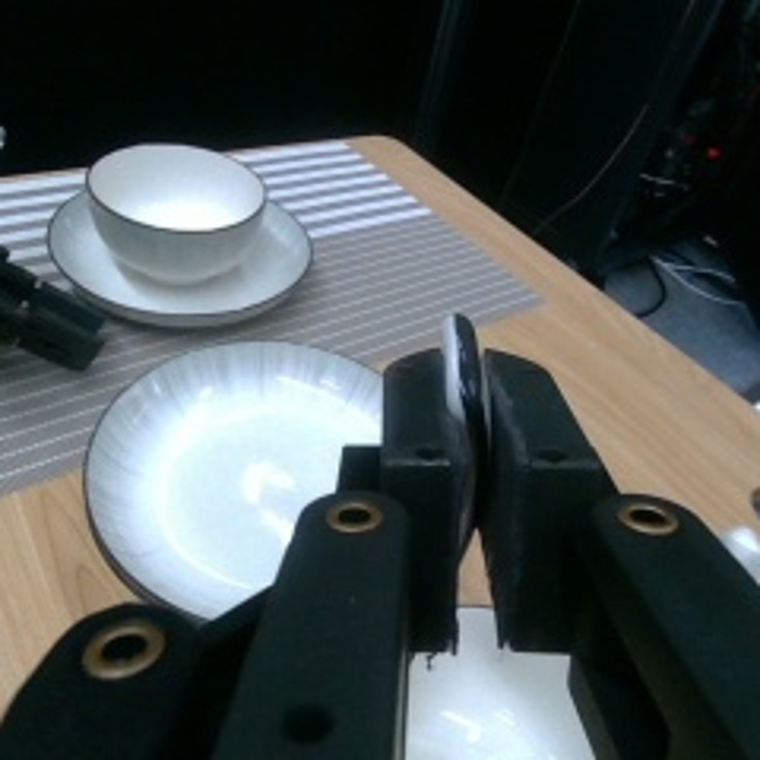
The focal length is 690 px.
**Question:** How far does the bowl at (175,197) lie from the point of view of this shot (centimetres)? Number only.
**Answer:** 49.8

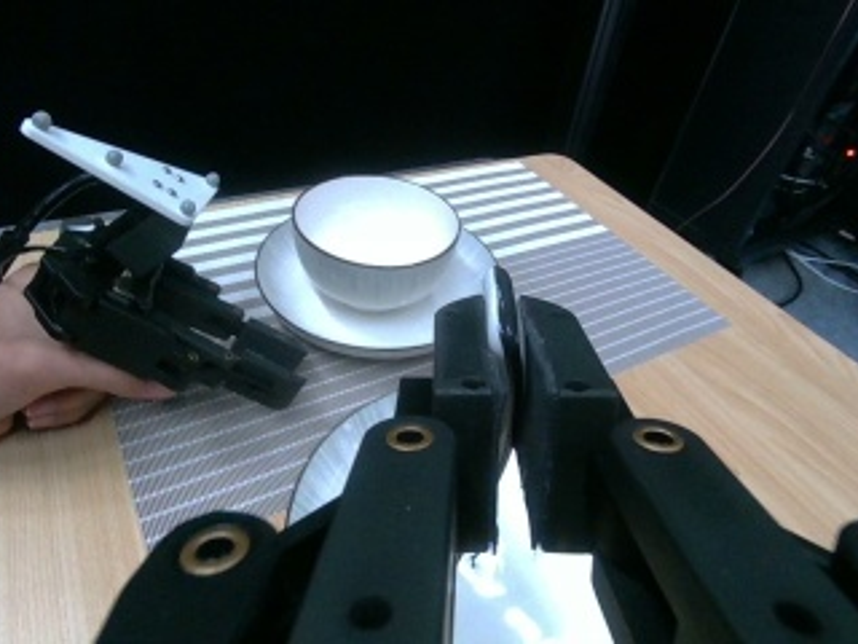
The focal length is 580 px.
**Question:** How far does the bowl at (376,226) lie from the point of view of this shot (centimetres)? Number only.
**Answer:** 44.7

